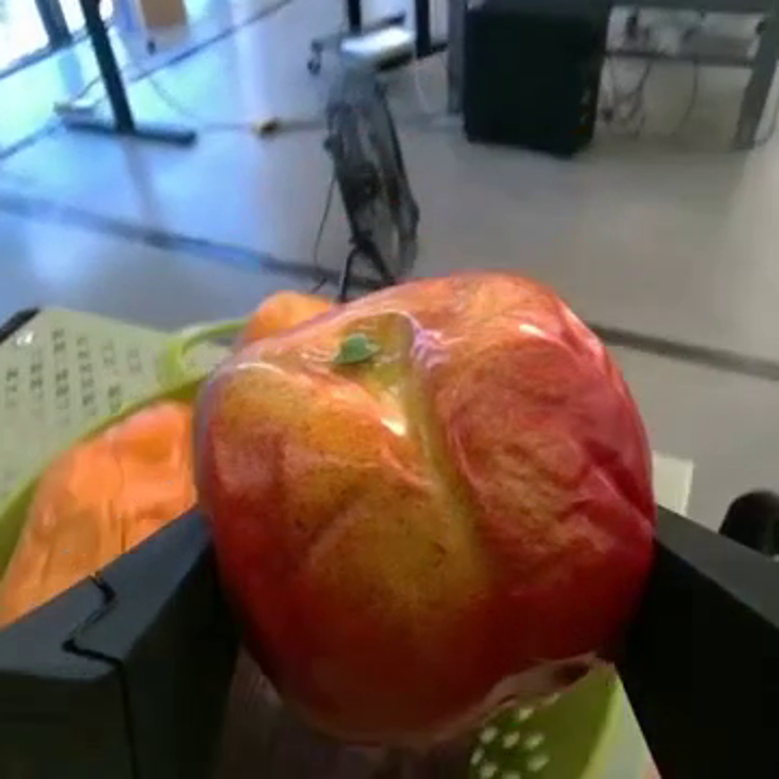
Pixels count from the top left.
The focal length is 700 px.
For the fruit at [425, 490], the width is 5cm.
